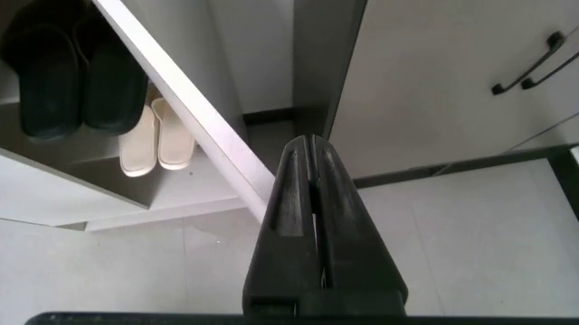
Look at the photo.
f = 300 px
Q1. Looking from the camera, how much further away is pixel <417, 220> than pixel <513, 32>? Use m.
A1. ~0.706 m

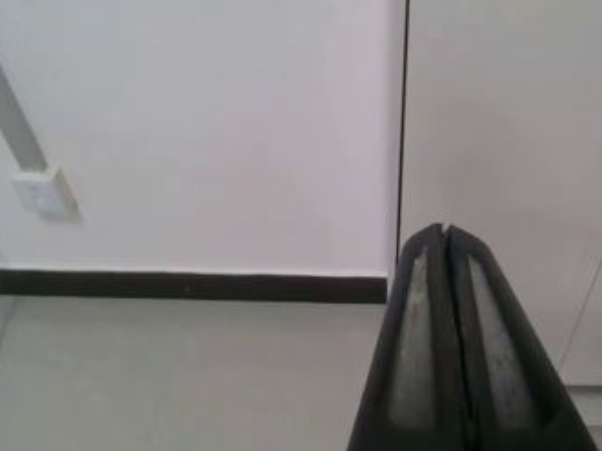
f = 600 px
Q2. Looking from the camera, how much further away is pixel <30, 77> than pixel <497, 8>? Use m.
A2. ~0.520 m

